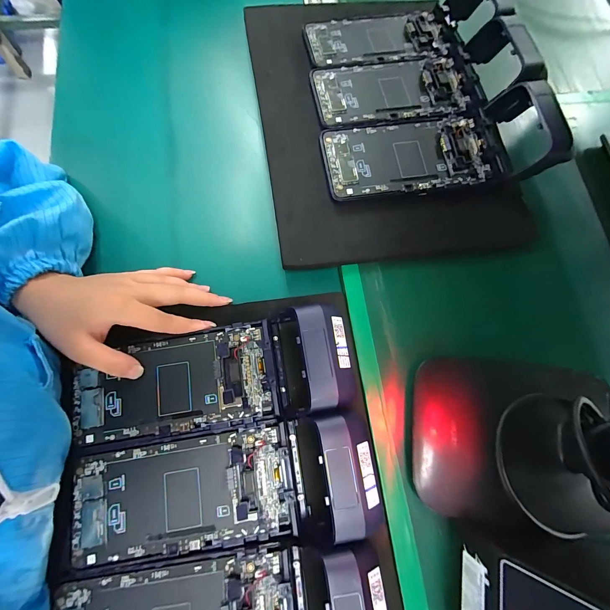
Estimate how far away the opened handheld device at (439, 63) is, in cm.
31.6
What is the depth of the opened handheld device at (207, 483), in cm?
22.6
